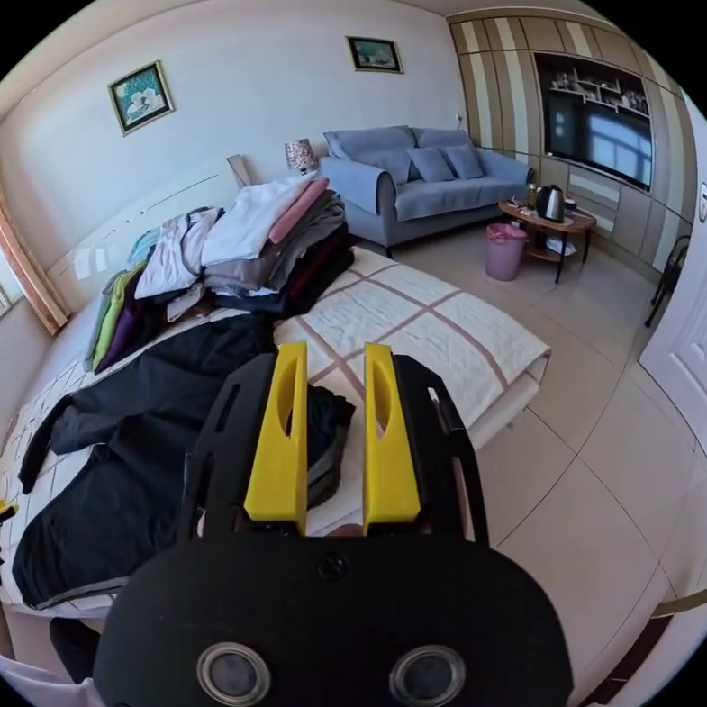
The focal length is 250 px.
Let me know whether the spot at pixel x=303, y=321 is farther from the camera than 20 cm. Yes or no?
yes
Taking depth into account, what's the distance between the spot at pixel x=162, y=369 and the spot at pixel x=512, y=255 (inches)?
roughly 73.5 in
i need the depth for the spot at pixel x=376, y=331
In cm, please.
roughly 41.2 cm
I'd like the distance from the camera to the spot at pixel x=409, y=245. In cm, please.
roughly 203.0 cm
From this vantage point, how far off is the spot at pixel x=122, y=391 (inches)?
roughly 16.4 in
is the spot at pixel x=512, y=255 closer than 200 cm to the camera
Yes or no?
yes
